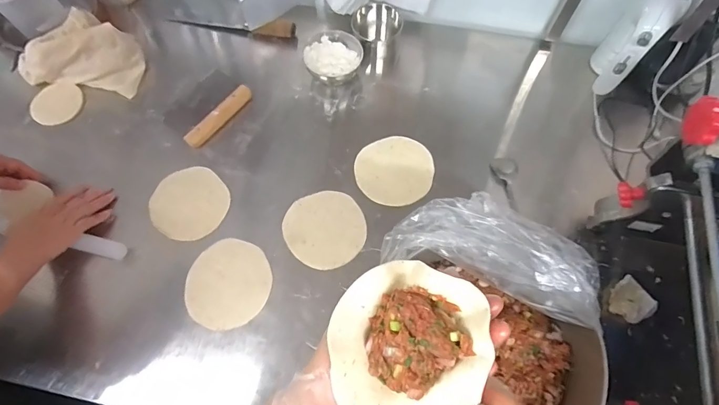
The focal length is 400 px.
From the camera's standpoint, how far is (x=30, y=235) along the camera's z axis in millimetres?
590

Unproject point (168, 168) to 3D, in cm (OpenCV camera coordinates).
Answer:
(-33.1, -5.9, 69.2)

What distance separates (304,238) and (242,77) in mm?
641

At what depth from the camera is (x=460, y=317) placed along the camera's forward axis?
289mm

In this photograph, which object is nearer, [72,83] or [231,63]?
[72,83]

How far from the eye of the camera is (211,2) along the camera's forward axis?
0.85 m

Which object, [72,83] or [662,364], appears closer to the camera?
[662,364]

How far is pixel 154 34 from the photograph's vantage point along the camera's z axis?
92.4 centimetres

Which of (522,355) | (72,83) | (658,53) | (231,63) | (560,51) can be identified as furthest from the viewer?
(231,63)

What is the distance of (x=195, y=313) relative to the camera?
1.995 ft

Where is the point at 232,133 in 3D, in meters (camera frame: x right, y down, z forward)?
(-0.235, -0.128, 0.737)

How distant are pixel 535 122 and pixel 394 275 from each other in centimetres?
88.5

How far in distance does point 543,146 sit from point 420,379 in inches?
34.44

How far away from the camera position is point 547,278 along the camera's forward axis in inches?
15.60

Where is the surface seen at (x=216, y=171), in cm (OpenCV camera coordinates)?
(-25.5, -5.5, 71.1)

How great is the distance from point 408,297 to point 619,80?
0.64 meters

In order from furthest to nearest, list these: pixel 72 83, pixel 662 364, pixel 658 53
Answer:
pixel 72 83 > pixel 658 53 > pixel 662 364

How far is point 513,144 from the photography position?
43.22 inches

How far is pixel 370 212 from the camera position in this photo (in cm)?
67.4

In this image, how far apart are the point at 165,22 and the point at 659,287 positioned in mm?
1098

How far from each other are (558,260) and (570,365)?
14.6 centimetres

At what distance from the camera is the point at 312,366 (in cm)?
28.8

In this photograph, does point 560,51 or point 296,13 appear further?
point 560,51
